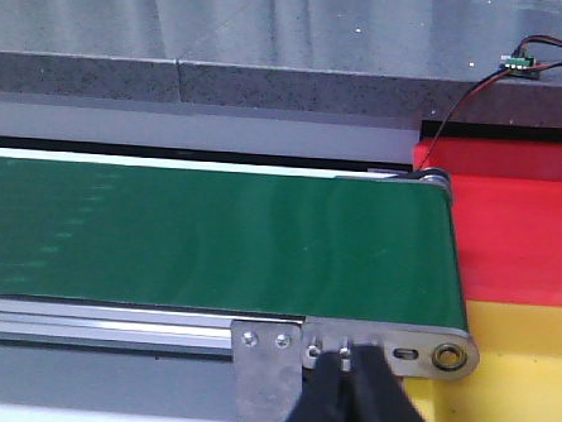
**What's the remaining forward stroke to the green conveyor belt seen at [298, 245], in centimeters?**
About 22.2 centimeters

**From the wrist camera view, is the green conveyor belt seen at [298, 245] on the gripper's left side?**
Yes

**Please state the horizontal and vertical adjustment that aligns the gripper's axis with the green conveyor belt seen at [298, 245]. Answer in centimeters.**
2.9 centimeters to the left, 5.9 centimeters down

